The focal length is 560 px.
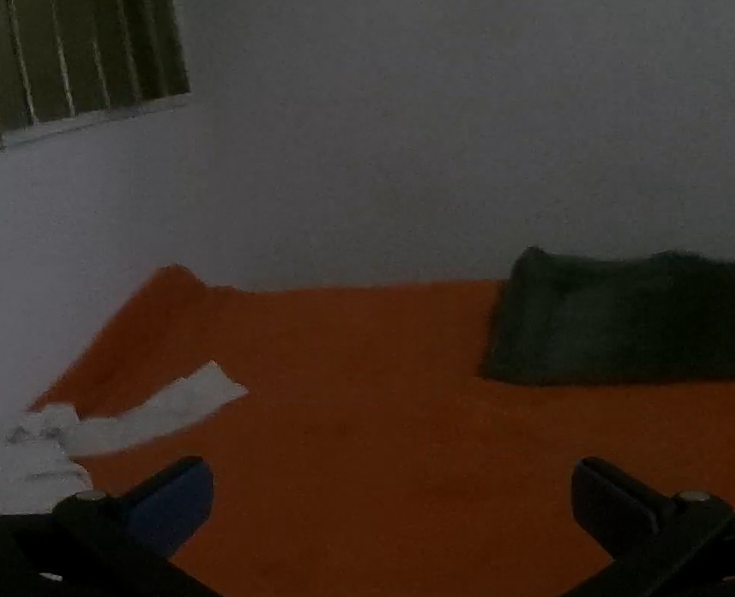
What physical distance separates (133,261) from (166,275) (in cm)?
8.0

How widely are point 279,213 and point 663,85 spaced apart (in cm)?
87.3

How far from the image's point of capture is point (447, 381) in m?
0.77

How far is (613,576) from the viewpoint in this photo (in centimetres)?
6.4

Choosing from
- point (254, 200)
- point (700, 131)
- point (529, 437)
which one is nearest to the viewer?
point (529, 437)

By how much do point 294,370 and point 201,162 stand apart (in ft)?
2.19

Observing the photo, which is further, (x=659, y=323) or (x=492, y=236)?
(x=492, y=236)

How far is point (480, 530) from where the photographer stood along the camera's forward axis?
503 mm

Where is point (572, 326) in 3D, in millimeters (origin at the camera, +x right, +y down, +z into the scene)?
(283, 37, 745)

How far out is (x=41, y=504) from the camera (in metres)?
0.56

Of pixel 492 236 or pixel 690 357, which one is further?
pixel 492 236

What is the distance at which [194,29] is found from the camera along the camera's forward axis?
1.19 metres

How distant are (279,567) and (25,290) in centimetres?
68.0

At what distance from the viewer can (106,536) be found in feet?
0.25

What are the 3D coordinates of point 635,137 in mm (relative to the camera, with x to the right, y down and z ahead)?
(515, -322, 979)

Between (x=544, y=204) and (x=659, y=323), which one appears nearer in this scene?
(x=659, y=323)

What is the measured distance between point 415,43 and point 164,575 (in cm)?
113.2

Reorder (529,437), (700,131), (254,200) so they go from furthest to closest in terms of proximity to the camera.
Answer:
(254,200) > (700,131) > (529,437)

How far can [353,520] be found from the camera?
0.55 m

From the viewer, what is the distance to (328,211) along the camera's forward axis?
124.4cm

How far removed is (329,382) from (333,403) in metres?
0.05

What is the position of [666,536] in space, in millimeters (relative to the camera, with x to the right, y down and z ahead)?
(46, 36, 72)

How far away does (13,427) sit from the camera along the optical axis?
0.77m
